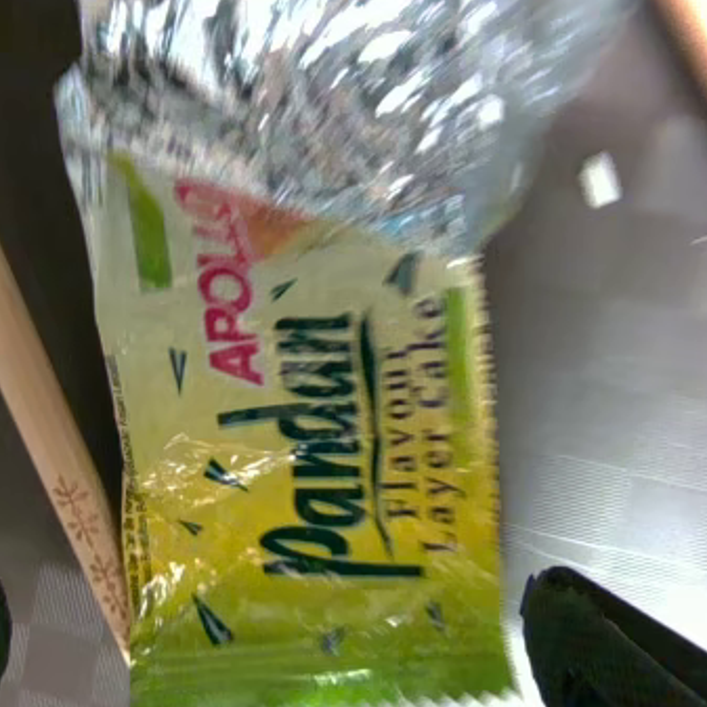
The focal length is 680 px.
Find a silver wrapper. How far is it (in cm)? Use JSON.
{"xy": [355, 101], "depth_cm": 8.2}
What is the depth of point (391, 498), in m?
0.09
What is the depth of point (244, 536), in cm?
8.7
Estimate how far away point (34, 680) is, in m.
0.12
